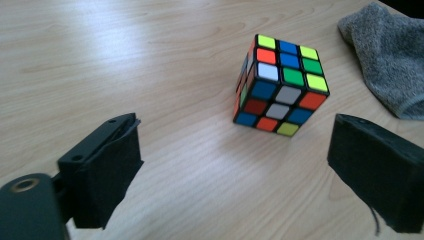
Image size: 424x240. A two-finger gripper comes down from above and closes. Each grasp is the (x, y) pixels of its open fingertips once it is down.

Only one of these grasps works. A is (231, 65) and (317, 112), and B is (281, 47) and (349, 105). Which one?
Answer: A

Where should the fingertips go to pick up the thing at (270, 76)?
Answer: [[248, 58], [304, 130]]

